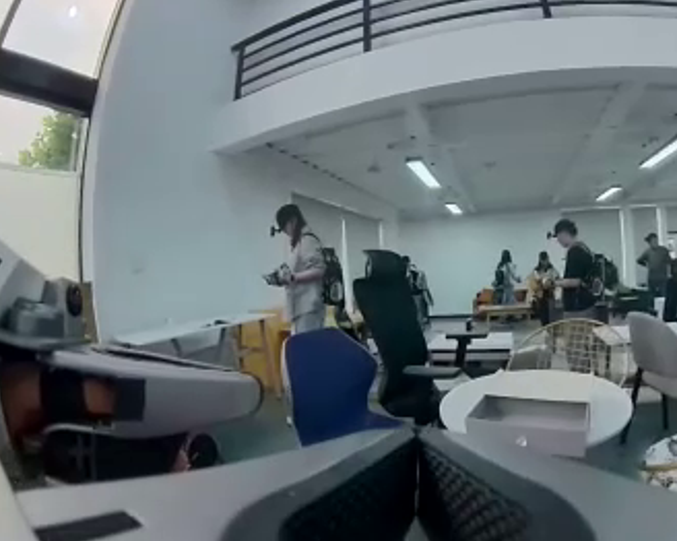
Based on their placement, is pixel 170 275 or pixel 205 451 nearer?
pixel 205 451

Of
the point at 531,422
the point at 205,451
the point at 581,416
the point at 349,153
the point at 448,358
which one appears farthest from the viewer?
the point at 349,153

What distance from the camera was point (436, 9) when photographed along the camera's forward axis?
83.86 inches

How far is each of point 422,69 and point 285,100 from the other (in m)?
1.217

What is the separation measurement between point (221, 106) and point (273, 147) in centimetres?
85.3

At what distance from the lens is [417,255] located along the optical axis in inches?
215.86

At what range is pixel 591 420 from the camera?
0.481 metres

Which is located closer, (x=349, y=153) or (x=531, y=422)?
(x=531, y=422)

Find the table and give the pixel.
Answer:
(479, 391)

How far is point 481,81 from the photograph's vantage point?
1840 millimetres

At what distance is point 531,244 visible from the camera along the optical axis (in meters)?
4.463

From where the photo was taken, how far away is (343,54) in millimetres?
2593

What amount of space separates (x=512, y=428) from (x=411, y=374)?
69.1cm

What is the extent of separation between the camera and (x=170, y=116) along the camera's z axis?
2656 millimetres

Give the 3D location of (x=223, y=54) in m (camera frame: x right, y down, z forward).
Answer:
(-1.341, -2.287, 3.079)

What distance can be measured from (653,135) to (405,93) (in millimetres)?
3289

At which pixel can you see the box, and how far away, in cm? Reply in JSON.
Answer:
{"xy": [531, 416], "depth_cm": 55.3}

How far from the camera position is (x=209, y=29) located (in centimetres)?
286.7

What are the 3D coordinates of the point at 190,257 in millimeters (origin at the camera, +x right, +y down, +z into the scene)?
(-1375, -126, 2929)
